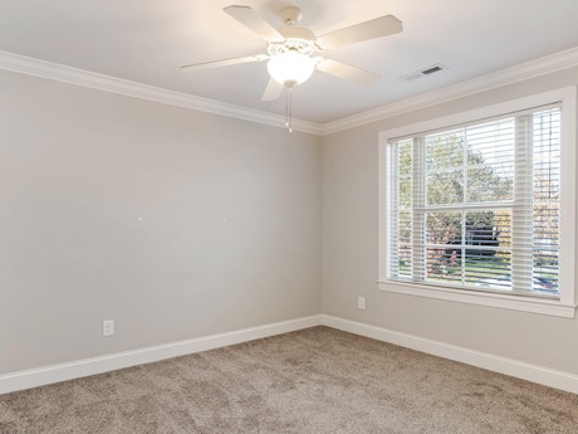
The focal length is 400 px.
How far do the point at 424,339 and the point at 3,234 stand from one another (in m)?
3.66

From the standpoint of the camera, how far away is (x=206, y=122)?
3.90 meters

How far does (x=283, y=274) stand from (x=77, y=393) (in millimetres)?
2348

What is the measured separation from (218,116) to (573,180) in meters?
3.00

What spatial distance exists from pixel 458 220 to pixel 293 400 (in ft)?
7.15

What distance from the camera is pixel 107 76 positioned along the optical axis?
10.5ft

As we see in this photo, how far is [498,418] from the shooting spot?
2578 millimetres

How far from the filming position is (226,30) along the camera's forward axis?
249cm

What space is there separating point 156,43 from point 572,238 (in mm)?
3213

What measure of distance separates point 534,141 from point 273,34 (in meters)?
2.39

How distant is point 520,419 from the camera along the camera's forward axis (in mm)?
2568

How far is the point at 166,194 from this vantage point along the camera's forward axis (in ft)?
11.9

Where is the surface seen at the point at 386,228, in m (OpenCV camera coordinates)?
(1.00, 0.12, 4.24)

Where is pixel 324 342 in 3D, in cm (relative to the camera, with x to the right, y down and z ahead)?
(36, 128, 413)

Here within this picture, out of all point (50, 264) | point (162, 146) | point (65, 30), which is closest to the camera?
point (65, 30)

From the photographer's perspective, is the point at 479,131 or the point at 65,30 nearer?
the point at 65,30

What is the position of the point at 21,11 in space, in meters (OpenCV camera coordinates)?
(-1.54, -1.18, 2.23)

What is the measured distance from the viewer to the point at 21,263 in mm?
2846

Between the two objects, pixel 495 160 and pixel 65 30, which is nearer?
pixel 65 30

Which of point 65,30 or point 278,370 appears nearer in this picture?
point 65,30

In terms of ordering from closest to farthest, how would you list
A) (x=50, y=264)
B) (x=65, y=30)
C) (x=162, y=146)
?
(x=65, y=30), (x=50, y=264), (x=162, y=146)

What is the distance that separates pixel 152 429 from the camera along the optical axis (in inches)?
91.3

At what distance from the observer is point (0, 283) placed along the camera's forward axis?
276cm
